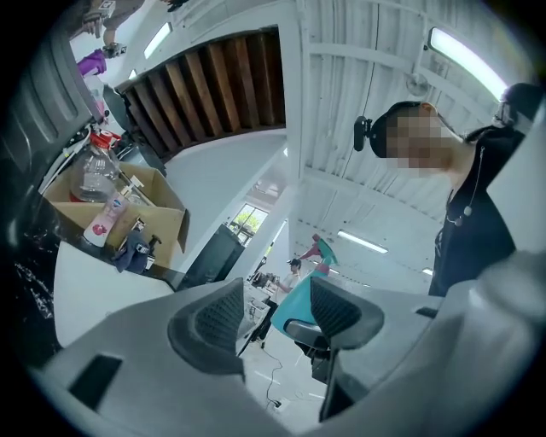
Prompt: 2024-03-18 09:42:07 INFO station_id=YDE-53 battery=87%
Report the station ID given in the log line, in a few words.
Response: YDE-53

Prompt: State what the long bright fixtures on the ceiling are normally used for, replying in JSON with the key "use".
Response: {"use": "lighting the room"}

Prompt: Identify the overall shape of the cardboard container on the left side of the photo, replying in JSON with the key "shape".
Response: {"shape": "rectangular box"}

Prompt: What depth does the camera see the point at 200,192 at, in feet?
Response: around 4.0 feet

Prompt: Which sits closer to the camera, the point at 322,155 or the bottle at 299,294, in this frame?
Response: the bottle at 299,294

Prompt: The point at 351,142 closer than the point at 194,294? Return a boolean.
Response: false

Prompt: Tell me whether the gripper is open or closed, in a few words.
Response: It is open.

